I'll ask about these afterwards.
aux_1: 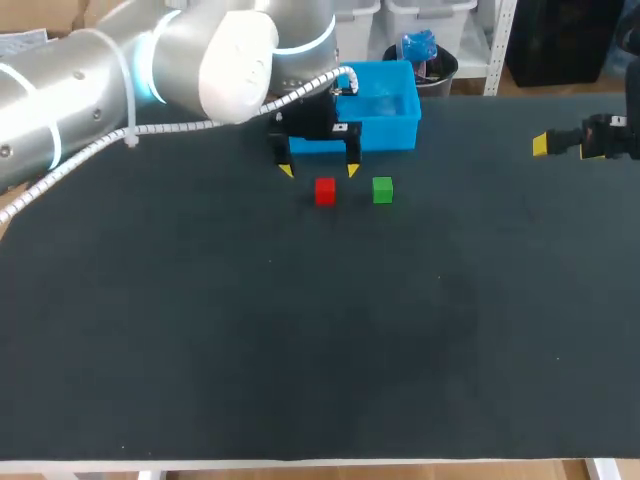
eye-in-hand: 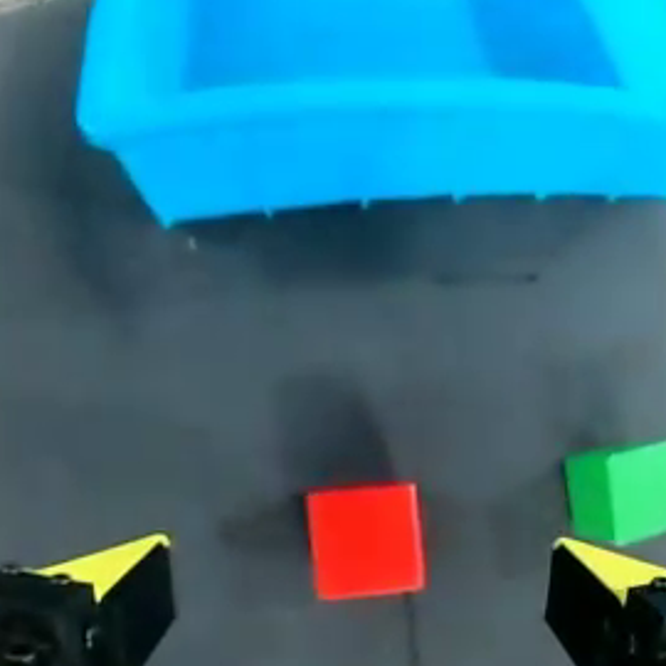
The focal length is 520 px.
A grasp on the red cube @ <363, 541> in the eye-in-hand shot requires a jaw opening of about 32 mm.
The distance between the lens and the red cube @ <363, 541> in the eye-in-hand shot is 136 mm.
